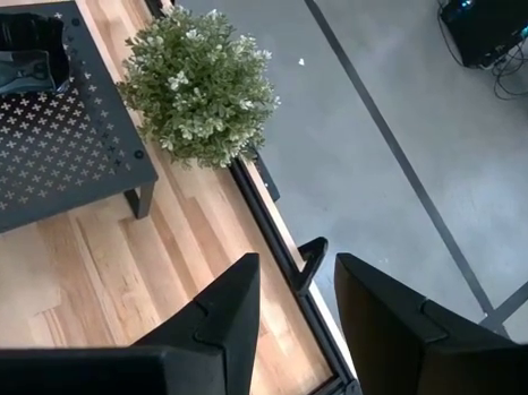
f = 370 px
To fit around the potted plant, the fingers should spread 20.3 cm.
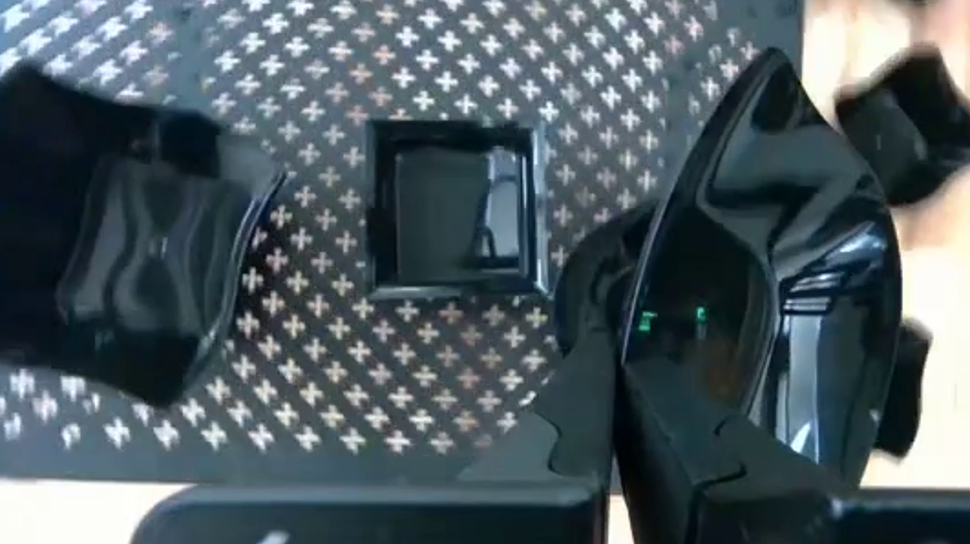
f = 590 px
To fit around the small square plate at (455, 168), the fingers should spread 6.1 cm.
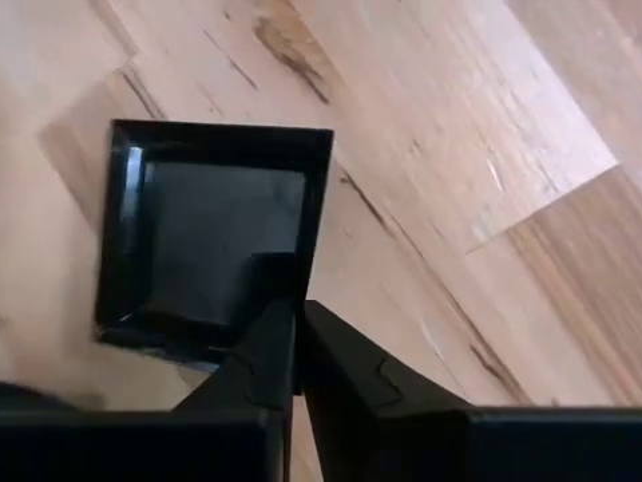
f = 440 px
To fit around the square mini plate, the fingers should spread 6.4 cm.
